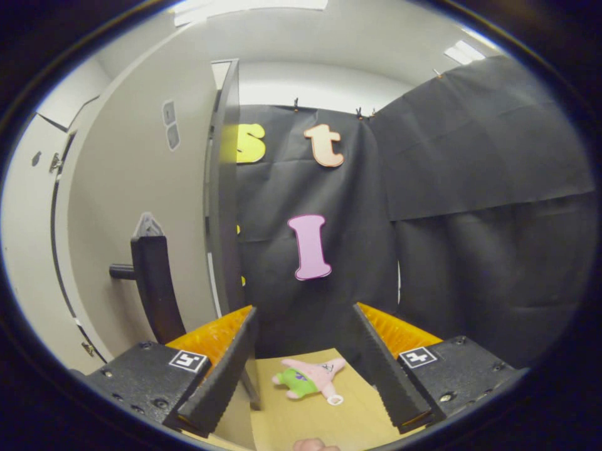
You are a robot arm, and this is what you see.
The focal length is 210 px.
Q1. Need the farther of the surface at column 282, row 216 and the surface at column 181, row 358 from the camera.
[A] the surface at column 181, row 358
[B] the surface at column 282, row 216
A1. B

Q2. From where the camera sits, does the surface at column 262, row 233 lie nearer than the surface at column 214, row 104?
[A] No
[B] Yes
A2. A

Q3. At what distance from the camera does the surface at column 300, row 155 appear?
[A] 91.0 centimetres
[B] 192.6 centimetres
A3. A

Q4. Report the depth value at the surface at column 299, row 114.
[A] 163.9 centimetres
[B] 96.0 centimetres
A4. B

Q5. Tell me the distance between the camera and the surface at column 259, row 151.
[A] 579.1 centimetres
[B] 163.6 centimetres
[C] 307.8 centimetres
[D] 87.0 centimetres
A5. D

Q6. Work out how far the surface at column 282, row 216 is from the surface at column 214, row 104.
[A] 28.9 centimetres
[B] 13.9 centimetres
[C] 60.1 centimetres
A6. C

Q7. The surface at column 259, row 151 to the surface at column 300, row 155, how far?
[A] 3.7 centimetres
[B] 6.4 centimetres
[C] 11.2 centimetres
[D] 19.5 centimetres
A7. D

